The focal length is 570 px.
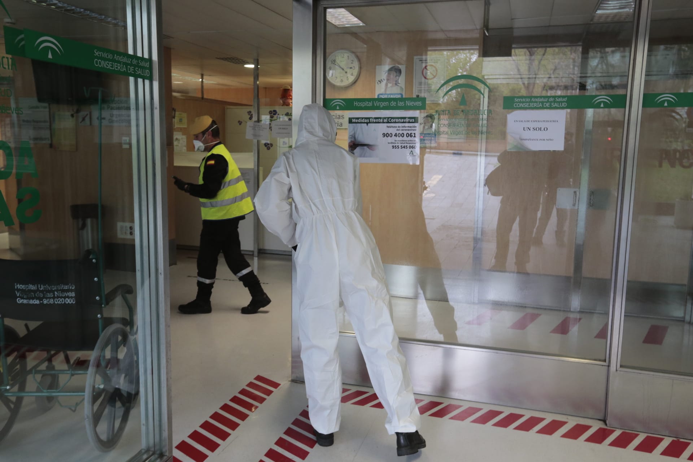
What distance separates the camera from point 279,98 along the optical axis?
9.73 metres

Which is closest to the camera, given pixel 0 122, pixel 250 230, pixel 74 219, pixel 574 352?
pixel 0 122

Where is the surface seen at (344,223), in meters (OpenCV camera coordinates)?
(-0.01, -0.03, 2.55)

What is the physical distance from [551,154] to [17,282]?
254 centimetres

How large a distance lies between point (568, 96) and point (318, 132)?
131 centimetres

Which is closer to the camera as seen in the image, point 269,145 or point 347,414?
point 347,414

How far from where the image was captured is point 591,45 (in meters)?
2.83

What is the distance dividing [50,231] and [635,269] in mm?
2683

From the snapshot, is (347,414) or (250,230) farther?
(250,230)

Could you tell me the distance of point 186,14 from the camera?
478cm

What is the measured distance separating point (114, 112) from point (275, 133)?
14.1 feet

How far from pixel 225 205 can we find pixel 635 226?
9.35 feet

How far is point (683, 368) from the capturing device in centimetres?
282

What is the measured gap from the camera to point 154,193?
2117 mm

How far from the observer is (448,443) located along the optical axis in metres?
2.65

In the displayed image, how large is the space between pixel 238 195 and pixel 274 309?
1.02 meters

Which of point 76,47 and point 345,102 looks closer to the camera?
point 76,47

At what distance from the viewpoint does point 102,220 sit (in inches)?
80.4

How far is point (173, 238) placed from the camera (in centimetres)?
654

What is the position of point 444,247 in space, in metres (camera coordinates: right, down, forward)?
(0.56, 0.09, 3.22)

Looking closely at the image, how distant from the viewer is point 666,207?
313 centimetres

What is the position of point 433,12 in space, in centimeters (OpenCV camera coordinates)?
(47, -117, 303)

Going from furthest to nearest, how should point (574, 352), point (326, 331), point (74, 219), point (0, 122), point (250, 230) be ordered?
point (250, 230), point (574, 352), point (326, 331), point (74, 219), point (0, 122)
